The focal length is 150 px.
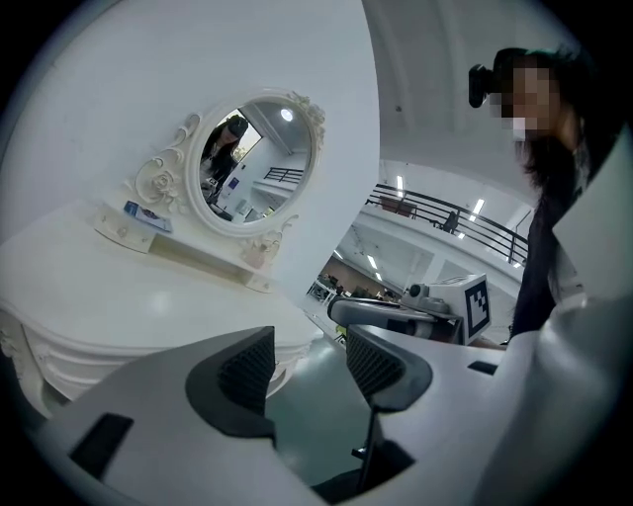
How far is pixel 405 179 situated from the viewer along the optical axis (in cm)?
431.3

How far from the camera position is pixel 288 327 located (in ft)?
1.658

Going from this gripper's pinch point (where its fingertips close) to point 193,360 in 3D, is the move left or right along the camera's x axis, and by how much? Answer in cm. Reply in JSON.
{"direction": "left", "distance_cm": 6.8}

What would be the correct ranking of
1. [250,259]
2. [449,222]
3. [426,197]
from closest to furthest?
[250,259] < [449,222] < [426,197]

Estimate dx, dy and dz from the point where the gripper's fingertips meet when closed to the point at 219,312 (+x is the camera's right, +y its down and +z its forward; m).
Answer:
(-0.257, 0.104, 0.227)

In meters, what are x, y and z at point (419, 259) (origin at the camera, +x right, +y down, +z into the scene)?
(2.441, 0.157, 3.033)

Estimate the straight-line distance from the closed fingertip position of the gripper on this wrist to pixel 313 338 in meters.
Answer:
0.519

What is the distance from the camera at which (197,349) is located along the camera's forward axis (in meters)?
0.062

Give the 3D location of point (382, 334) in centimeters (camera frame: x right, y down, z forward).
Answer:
(4.5, 5.4, 8.6)

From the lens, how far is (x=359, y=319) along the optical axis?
123mm

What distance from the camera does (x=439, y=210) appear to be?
2765 mm

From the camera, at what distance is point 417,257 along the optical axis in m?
3.033

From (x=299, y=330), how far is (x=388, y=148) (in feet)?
16.301

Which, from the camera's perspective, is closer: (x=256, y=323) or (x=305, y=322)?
(x=256, y=323)

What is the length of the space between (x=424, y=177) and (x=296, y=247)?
5.106 meters

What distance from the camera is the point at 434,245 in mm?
2333

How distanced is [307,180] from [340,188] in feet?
1.041

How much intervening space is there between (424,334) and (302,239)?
2.622 ft

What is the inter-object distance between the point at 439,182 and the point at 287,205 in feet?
16.858

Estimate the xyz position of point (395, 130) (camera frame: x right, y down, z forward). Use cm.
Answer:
(213.4, -322.6, 300.4)

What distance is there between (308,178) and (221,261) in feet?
1.794

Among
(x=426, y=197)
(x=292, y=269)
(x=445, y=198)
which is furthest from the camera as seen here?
(x=445, y=198)

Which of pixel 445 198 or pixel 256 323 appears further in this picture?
pixel 445 198

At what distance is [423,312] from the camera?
140mm

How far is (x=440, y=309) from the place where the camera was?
123 millimetres

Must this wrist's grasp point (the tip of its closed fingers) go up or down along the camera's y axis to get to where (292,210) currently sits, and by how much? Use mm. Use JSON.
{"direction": "up", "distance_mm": 265}
